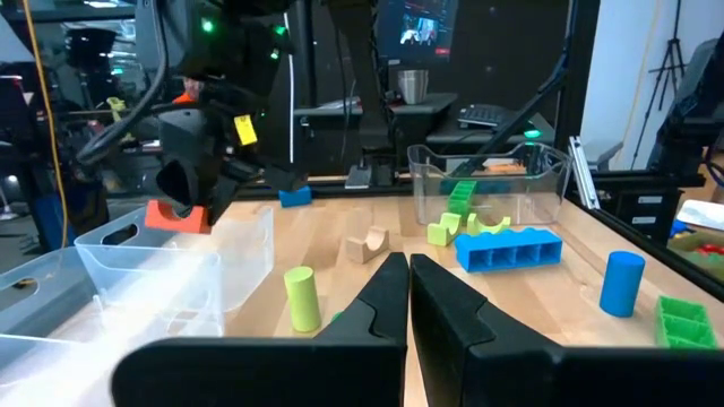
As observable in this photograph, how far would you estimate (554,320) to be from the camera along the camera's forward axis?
0.37m

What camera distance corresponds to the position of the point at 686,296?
39.4cm

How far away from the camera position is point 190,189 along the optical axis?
35.1 centimetres

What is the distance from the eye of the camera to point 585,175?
0.67 meters

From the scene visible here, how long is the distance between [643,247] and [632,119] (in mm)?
3155

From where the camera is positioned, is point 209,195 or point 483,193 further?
point 483,193

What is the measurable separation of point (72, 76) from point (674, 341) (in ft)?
12.25

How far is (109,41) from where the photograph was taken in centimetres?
283.2

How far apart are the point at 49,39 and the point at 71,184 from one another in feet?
3.97

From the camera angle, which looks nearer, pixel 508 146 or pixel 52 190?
pixel 508 146

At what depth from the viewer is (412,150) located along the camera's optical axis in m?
0.70

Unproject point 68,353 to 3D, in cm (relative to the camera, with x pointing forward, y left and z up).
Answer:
(35.3, 29.0, -14.2)

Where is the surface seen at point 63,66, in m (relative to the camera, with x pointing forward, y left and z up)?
(2.779, 2.314, 1.085)

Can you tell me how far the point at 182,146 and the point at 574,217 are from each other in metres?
0.59

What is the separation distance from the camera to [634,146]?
3037 millimetres

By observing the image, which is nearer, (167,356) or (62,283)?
(167,356)

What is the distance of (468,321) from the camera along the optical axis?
2.55 inches

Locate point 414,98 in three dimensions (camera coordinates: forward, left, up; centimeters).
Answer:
(116.3, -15.6, 34.5)

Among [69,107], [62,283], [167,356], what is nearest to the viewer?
[167,356]

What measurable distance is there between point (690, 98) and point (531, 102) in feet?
0.93

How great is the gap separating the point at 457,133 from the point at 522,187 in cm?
48.0

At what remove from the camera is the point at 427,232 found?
23.27 inches

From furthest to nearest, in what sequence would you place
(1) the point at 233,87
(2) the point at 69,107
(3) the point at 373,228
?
(2) the point at 69,107 > (3) the point at 373,228 > (1) the point at 233,87
